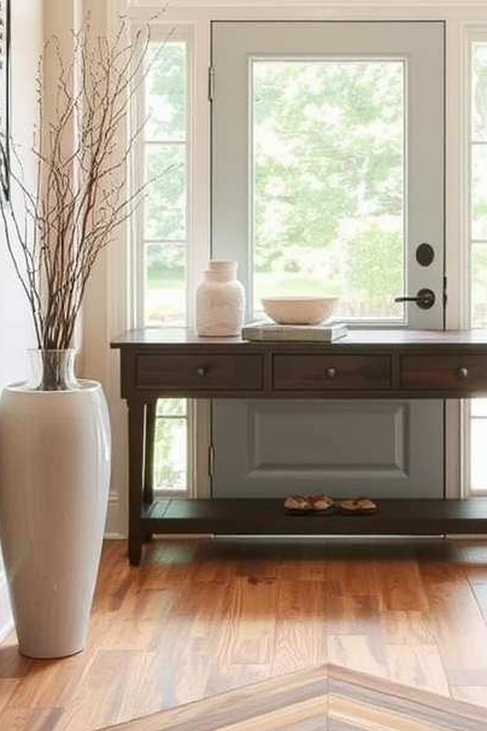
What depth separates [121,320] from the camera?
18.1 ft

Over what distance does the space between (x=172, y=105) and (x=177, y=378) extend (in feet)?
3.68

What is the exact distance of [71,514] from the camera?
397 centimetres

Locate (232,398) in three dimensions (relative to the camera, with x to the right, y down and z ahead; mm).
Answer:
(-39, 115, 5137)

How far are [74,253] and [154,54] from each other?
4.00 feet

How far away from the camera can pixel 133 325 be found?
18.4 ft

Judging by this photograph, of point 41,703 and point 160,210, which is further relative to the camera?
point 160,210

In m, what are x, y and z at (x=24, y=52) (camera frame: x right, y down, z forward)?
(-0.71, -1.02, 4.72)

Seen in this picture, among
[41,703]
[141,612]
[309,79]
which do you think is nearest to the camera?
[41,703]

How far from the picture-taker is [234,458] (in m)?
5.54

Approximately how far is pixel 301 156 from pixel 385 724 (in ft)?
8.41

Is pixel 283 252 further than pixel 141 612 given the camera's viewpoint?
Yes

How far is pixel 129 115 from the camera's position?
5.49m

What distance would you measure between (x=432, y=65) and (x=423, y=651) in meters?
2.34

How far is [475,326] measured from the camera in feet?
18.1

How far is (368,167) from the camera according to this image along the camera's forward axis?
5.47m

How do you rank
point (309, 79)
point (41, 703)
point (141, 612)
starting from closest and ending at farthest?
point (41, 703) → point (141, 612) → point (309, 79)

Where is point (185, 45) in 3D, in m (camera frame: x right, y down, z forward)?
(-0.22, -1.22, 5.47)

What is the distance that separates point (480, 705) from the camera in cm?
367

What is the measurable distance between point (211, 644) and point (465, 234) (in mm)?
2020

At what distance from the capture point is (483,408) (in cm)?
549

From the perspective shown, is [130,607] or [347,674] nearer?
[347,674]

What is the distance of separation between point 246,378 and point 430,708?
5.57 feet
